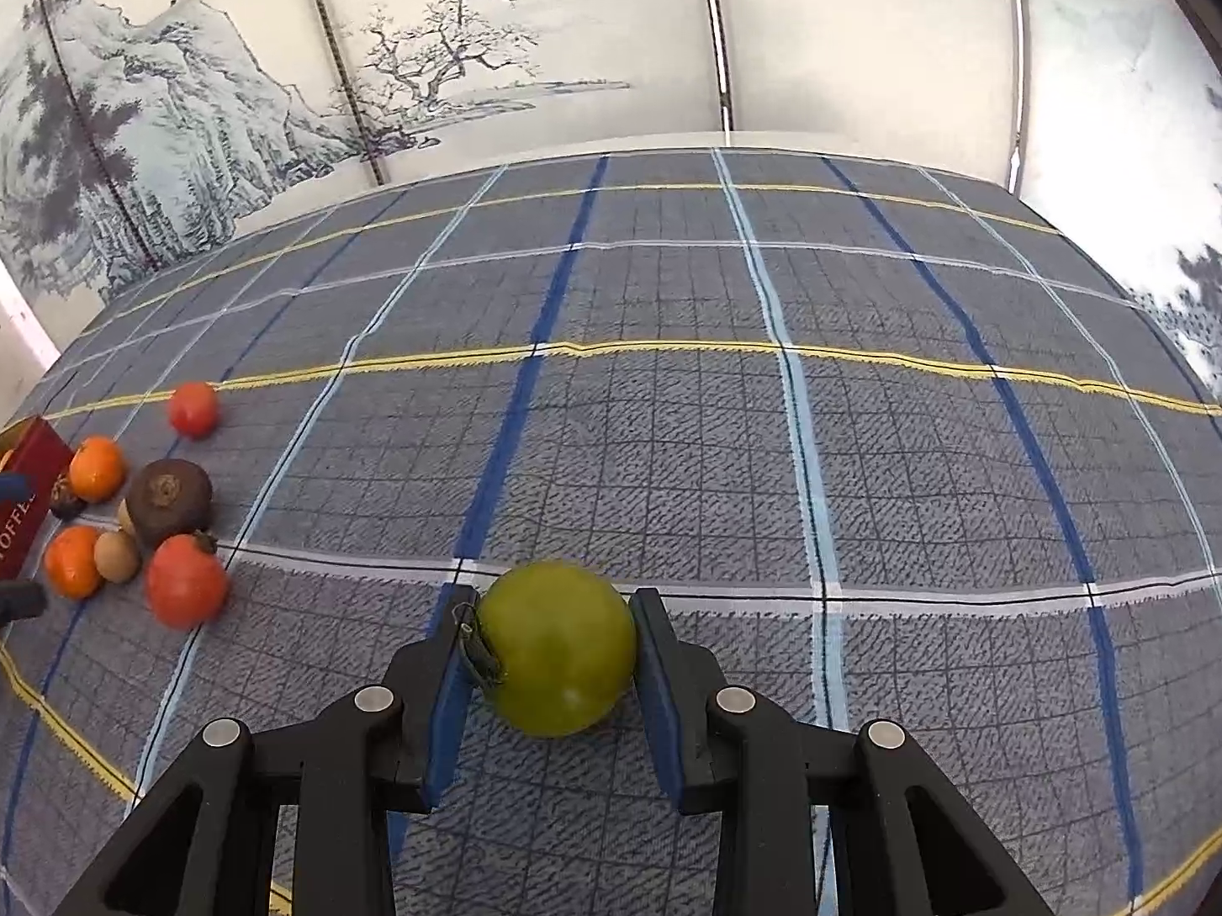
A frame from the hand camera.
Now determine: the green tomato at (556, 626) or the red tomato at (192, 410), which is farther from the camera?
The red tomato.
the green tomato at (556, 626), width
2.9cm.
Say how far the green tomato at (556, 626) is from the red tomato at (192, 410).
23.8cm.
